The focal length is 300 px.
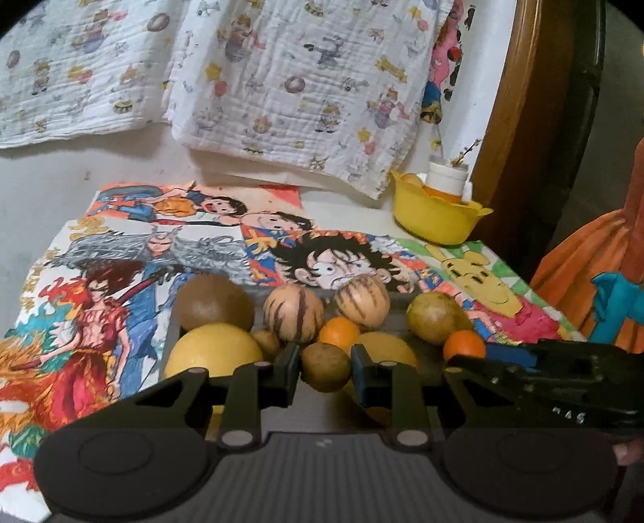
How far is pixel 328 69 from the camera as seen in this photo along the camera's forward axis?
0.44 meters

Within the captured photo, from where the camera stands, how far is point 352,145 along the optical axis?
0.54m

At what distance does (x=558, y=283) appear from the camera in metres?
0.61

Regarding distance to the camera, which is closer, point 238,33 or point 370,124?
point 238,33

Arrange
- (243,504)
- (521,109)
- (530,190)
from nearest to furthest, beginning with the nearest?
(243,504), (521,109), (530,190)

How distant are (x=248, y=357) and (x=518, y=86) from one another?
74.3cm

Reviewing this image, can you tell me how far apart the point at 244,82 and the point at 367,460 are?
1.685 ft

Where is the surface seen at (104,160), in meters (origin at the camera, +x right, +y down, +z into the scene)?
(-0.397, -0.213, 0.396)

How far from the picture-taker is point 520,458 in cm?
4.4

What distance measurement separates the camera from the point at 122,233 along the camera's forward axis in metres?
0.31

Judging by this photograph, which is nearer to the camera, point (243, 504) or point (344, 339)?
point (243, 504)

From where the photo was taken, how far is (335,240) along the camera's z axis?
17.78 inches

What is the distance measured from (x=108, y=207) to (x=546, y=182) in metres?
0.98

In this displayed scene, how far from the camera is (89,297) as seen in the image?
0.21 metres

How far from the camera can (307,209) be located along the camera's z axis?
56.0cm

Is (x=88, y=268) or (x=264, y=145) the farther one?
(x=264, y=145)

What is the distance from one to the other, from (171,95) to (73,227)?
264 mm

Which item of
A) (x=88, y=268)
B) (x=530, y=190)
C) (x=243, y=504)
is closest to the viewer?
(x=243, y=504)

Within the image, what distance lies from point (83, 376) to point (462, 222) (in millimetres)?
595

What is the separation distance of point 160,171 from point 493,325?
1.907ft

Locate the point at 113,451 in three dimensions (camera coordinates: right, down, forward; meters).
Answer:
(-0.046, 0.038, 0.044)

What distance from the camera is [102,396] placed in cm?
15.3

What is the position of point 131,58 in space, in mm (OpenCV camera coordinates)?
(-306, -348, 295)
